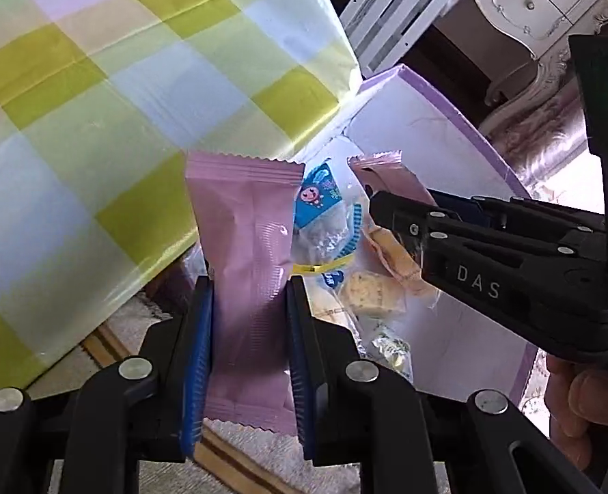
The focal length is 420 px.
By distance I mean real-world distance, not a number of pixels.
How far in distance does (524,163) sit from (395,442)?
1277mm

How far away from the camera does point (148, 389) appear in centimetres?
7.6

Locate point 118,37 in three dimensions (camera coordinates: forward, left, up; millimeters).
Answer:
(198, 103, 116)

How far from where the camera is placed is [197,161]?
0.131 meters

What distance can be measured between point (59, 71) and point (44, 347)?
13.7cm

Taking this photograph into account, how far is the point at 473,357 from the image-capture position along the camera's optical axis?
370 millimetres

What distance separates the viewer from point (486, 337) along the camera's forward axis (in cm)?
37.9

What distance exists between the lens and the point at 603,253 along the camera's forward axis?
0.427 ft

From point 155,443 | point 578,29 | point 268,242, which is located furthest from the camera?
point 578,29

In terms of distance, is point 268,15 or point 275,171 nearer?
point 275,171

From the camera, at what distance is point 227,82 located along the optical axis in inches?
8.77

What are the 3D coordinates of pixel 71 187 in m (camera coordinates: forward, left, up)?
(0.160, 0.100, 0.024)

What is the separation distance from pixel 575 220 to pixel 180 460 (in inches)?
7.57

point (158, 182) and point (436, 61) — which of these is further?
point (436, 61)

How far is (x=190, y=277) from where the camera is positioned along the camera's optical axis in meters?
0.195

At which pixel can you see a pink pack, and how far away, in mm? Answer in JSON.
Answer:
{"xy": [246, 251], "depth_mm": 118}

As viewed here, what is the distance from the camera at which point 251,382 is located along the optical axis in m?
0.116

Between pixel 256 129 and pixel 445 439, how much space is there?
0.186 m
